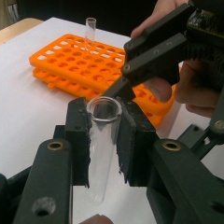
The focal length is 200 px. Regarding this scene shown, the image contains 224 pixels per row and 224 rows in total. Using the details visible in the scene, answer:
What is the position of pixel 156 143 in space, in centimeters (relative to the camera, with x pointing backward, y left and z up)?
(-7.9, -1.6, -1.2)

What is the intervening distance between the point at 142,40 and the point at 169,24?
22 mm

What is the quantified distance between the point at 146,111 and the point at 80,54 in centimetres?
16.3

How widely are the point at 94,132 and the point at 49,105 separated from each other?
25.4 centimetres

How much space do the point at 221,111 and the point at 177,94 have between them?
0.077 meters

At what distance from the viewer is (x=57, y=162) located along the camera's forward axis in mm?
63

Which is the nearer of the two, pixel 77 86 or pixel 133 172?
pixel 133 172

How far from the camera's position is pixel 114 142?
0.099m

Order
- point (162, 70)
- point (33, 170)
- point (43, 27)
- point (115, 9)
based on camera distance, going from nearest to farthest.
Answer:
point (33, 170), point (162, 70), point (43, 27), point (115, 9)

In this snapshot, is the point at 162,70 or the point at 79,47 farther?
the point at 79,47

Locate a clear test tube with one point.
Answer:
(102, 154)

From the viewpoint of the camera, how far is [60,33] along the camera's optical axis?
51.3 centimetres

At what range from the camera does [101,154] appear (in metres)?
0.100

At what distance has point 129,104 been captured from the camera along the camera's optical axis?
0.336 ft

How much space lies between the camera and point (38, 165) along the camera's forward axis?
61 millimetres

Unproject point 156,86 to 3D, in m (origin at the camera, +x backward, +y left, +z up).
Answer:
(-0.166, -0.034, 0.020)

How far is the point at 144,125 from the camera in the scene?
0.084 meters

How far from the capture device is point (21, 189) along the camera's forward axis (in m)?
0.066
